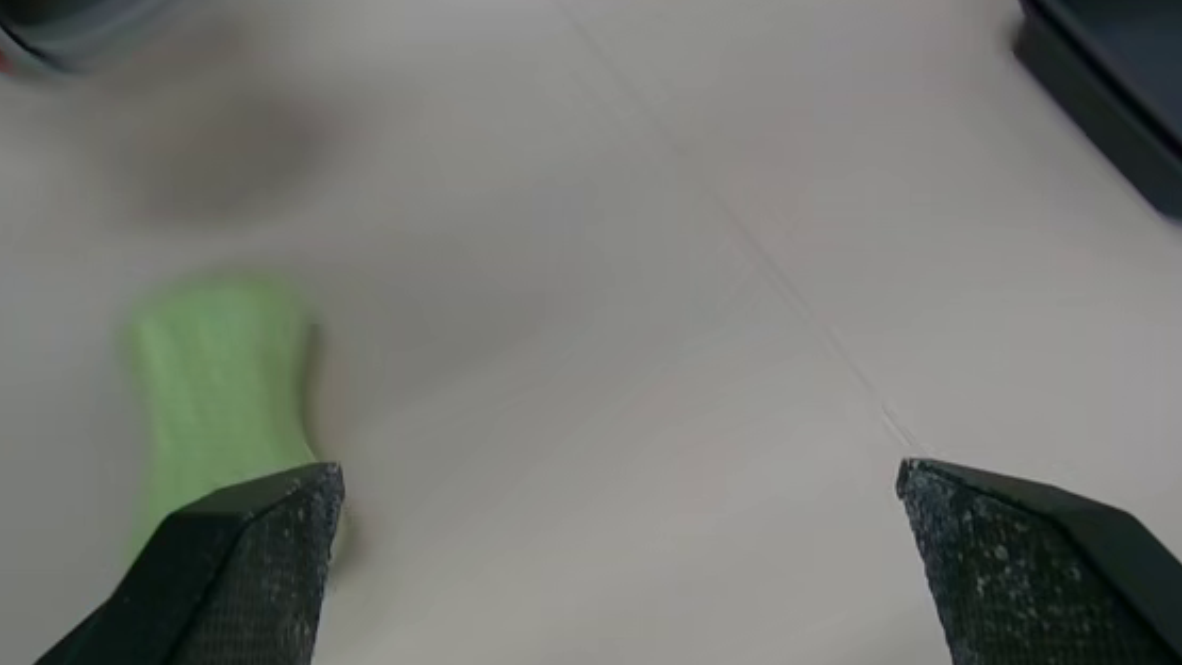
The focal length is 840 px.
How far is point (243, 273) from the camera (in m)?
0.221
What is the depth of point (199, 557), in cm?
6.9
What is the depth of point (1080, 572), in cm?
6.9
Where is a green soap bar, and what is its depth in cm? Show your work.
Pixel: (222, 342)
Endpoints: (147, 416), (303, 411)
Apparent size = √((303 - 147)² + (416 - 411)²) = 156 px
Actual size ≈ 3.6 cm
Distance from the camera = focal length × actual size / apparent size = 840 × 3.6 / 156 = 19.4 cm
